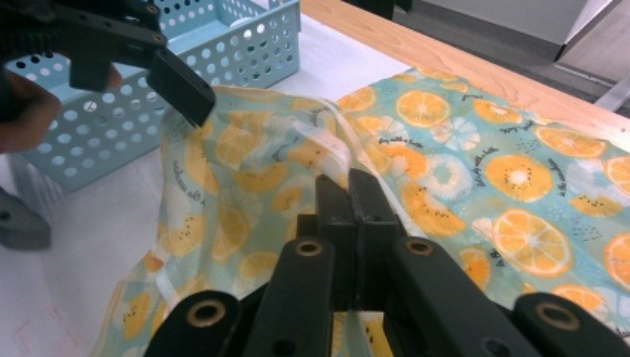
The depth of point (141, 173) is 0.298 m.
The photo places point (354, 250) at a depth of 0.082 m.
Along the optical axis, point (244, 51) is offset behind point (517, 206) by 0.066 m.
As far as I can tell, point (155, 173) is 0.296 m from the camera.
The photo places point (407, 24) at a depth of 1.670 m.
